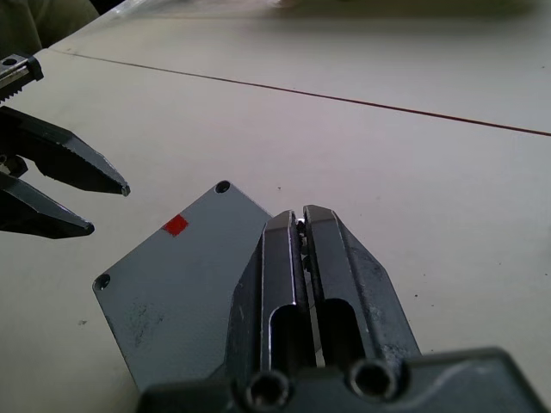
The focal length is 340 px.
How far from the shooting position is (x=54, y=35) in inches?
28.78

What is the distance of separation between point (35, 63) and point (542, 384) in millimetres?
273

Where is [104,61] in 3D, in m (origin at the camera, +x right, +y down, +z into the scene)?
(-0.237, -0.198, 0.463)

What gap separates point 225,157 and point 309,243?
186 mm

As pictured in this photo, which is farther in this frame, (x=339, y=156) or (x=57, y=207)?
(x=339, y=156)

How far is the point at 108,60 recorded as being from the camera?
462mm

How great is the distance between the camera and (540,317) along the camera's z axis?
14.2 centimetres

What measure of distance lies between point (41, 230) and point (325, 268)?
0.129 meters

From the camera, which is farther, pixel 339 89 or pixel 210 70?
pixel 210 70

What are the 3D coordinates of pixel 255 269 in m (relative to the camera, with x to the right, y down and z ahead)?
(-0.004, 0.014, 0.071)

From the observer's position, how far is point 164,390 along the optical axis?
5.0 centimetres

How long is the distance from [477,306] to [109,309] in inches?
6.10

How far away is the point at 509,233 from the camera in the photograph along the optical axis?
0.556 ft

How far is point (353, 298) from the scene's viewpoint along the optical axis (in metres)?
0.062

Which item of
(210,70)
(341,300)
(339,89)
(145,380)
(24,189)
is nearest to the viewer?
(341,300)

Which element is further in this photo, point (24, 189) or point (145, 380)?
point (24, 189)

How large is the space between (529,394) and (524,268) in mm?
136

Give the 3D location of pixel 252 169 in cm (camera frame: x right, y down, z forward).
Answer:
(-1.6, -2.4, 23.7)

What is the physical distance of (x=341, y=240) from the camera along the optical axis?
0.075m

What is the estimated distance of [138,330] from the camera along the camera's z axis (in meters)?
0.116

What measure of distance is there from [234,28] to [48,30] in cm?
55.2

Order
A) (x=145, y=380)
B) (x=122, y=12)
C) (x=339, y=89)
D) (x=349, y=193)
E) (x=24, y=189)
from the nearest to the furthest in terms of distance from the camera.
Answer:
(x=145, y=380), (x=24, y=189), (x=349, y=193), (x=339, y=89), (x=122, y=12)

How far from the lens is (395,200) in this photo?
196 mm
